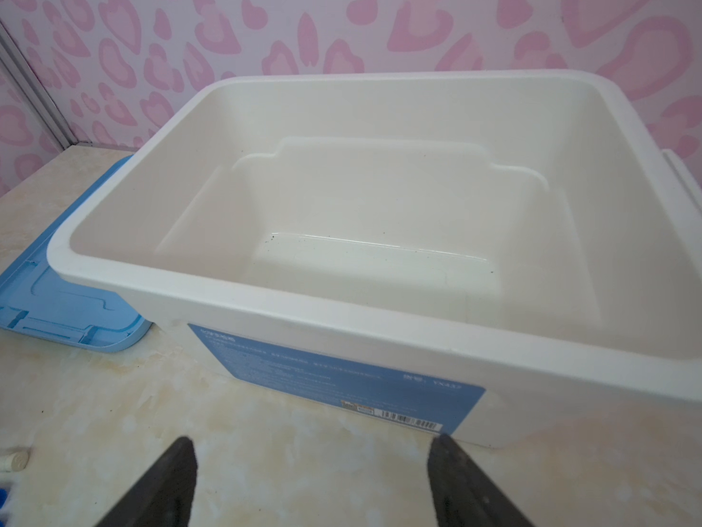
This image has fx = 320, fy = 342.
### Do the fingers need to come up or go down in the wrist cam's view to aim at the white cap @ (8,463)?
down

### Along the approach axis, how far is the white cap @ (8,463) ahead of the jaws? Use metres. Round it.
0.12 metres

### how much to nudge the hand left or right for the white cap @ (8,463)
Use metres. Round it.
0.26 metres to the left

### From fingertips to the white bin @ (431,250), what's the distance? Use metres. Round it.
0.31 metres

